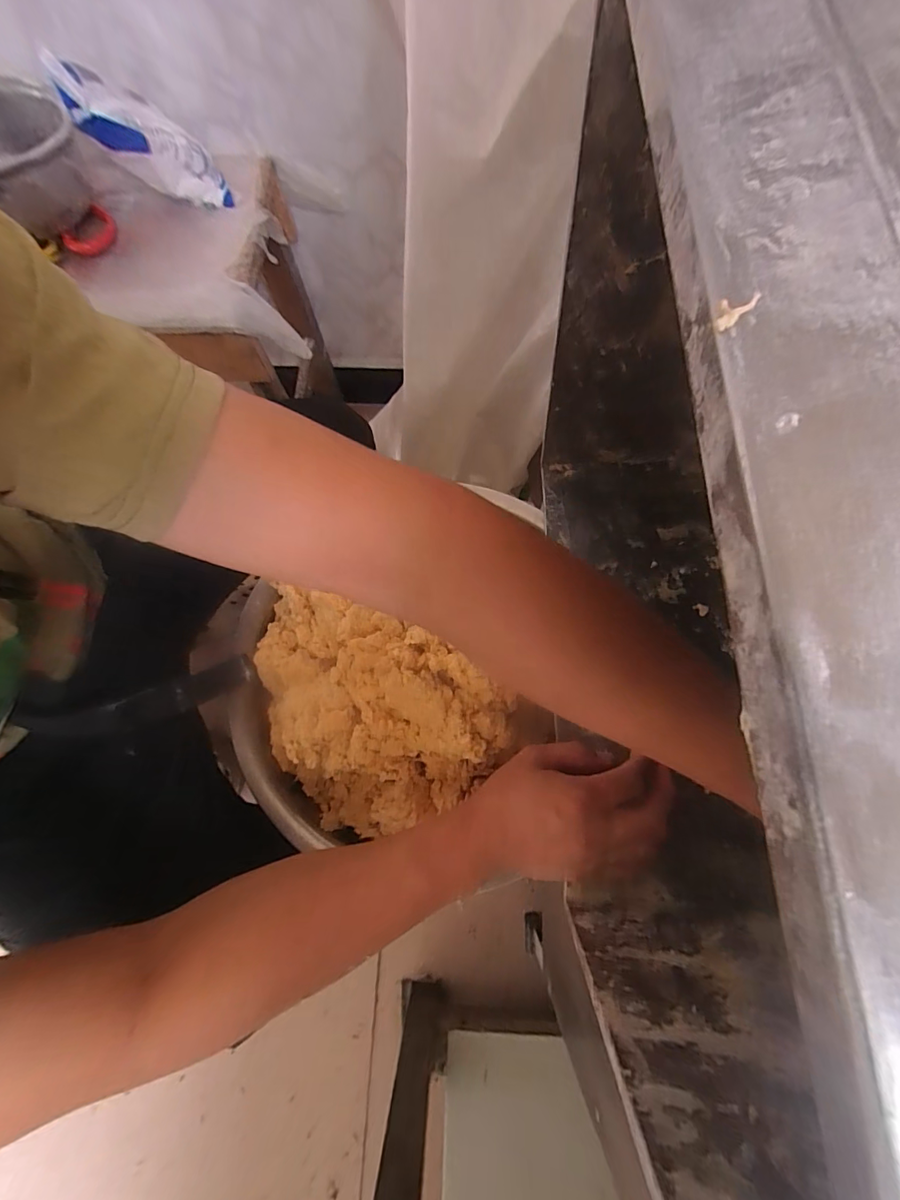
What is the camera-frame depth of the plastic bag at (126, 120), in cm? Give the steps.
Edges: (39, 55), (234, 207)
Actual span across the view: about 27.7 cm
Span in the image = sqrt((234 - 39)^2 + (207 - 55)^2) = 247 px
Focal length: about 430 px
Depth = focal length * actual span / span in the image = 430 * 27.7 / 247 = 48.2 cm
